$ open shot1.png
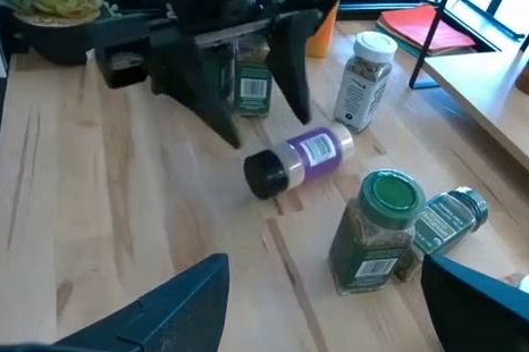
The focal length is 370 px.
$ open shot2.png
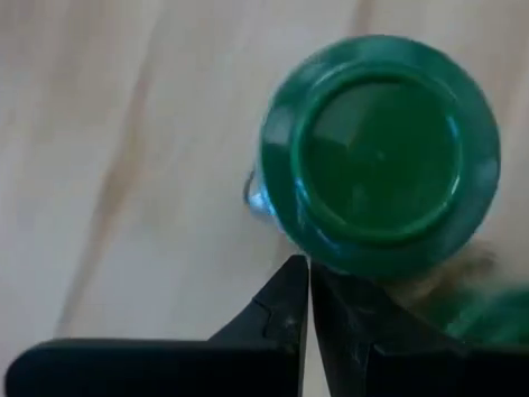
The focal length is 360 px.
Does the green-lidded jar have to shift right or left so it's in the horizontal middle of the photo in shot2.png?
Left

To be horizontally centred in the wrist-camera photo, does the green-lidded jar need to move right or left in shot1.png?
Left

